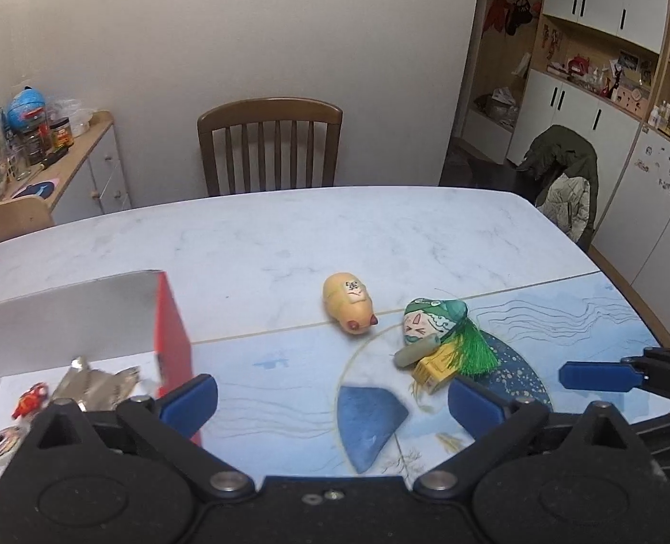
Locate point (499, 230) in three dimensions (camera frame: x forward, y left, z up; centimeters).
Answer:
(58.5, -29.2, 7.7)

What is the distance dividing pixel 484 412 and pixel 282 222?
47.0 centimetres

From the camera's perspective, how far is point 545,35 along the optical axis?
1809 millimetres

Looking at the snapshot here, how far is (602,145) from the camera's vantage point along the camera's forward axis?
161.5 centimetres

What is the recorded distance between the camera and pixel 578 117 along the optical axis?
5.695 feet

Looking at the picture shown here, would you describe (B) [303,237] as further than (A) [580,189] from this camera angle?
No

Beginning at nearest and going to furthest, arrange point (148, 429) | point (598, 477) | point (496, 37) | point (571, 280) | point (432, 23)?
1. point (598, 477)
2. point (148, 429)
3. point (571, 280)
4. point (432, 23)
5. point (496, 37)

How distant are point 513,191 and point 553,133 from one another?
0.388 meters

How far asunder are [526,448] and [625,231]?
7.393 ft

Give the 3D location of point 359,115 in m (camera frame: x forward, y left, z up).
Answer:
(1.205, -0.088, 0.569)

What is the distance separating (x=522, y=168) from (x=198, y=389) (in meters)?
1.880

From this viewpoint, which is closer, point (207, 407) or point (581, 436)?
point (581, 436)

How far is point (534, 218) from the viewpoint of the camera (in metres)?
0.637

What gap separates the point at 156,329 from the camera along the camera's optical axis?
0.782ft

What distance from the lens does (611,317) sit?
44.4 cm

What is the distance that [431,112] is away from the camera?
126.7 centimetres

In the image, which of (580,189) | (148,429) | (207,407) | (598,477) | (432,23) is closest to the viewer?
(598,477)

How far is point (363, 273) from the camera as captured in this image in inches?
18.40

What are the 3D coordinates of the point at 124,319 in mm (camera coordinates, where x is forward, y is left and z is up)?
(304, 206, -43)

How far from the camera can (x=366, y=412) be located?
0.318m

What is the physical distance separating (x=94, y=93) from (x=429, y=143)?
1260 millimetres

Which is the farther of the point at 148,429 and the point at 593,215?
the point at 593,215

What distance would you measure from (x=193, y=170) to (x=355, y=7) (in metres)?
0.786
